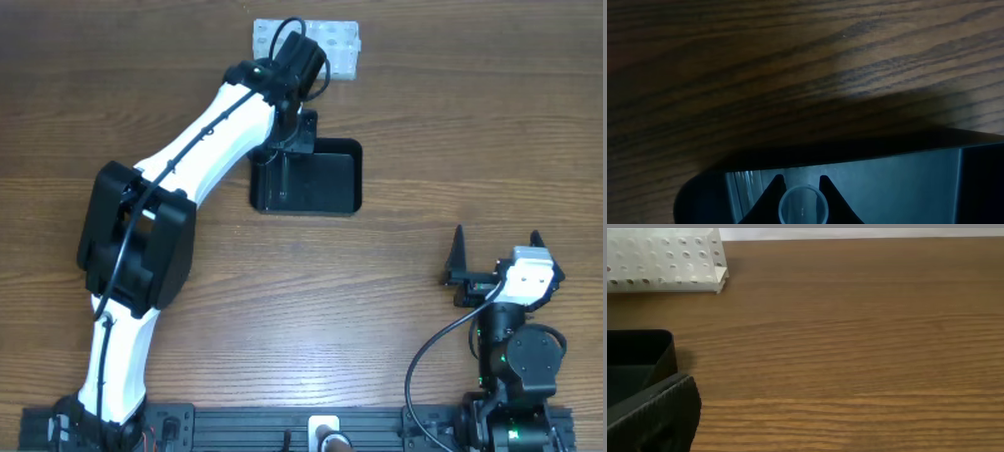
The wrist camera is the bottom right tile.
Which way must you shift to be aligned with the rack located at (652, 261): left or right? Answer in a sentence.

The side of the gripper that the rack located at (652, 261) is on is the left.

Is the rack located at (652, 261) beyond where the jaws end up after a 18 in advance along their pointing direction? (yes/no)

no

